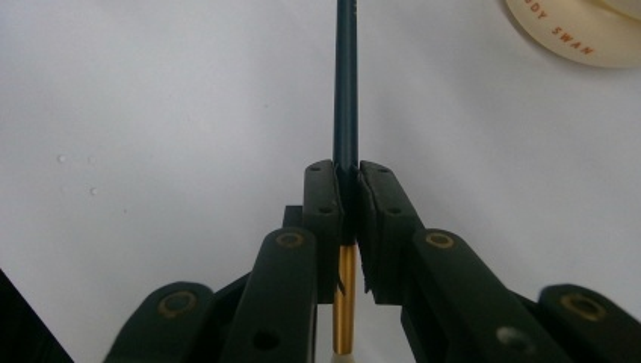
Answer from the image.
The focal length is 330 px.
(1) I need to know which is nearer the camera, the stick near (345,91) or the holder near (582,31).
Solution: The nearer one is the stick.
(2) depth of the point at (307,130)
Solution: That's 15 cm.
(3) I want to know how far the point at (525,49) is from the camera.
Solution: Approximately 15 cm.
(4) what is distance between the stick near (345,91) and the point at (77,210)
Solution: About 14 cm apart.
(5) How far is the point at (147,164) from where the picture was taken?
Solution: Maybe 15 cm.
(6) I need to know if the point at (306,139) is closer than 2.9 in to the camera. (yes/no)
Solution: No
